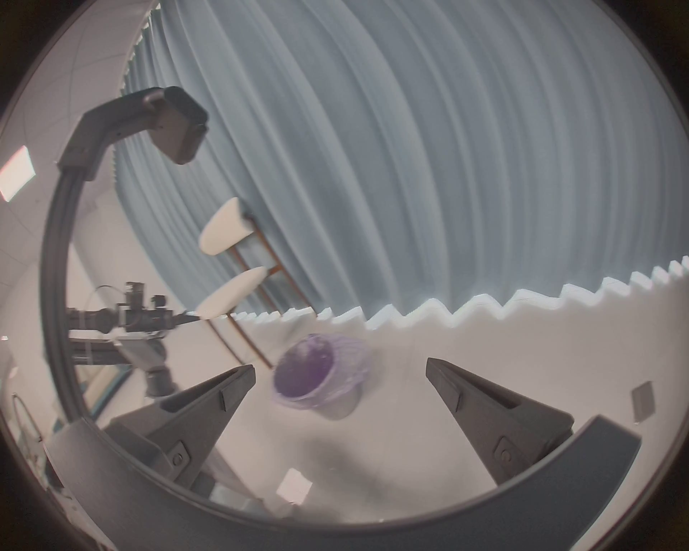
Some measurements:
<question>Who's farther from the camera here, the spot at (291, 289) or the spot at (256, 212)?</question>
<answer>spot at (291, 289)</answer>
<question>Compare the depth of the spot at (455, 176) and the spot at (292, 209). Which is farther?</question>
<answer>spot at (292, 209)</answer>
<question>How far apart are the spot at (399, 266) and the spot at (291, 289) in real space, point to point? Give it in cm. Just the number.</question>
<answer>72.0</answer>
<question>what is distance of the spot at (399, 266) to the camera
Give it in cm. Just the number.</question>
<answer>66.4</answer>
